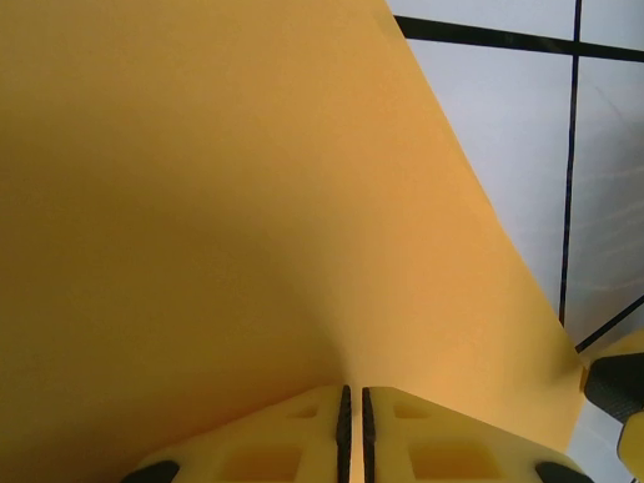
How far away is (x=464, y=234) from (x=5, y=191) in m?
0.09

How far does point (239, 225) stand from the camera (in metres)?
0.08

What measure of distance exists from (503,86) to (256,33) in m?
0.07

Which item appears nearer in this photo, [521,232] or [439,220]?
[439,220]

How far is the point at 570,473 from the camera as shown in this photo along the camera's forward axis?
2.37 inches

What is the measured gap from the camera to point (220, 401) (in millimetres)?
80

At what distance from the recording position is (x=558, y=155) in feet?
0.46

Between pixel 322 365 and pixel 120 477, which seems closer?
pixel 120 477

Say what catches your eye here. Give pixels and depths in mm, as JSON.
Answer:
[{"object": "paper", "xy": [204, 176], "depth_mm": 72}]

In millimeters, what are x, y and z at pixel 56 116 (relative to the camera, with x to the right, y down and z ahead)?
(-31, -15, 59)

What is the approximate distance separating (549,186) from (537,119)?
0.02 meters

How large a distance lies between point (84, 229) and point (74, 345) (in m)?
0.01

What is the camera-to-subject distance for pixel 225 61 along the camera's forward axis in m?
0.07

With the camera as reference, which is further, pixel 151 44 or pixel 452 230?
pixel 452 230

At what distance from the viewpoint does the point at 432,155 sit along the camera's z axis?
0.10 metres

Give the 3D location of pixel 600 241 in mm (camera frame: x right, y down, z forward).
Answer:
(99, 0, 169)

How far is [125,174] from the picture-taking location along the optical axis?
65 millimetres

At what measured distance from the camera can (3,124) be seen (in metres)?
0.06
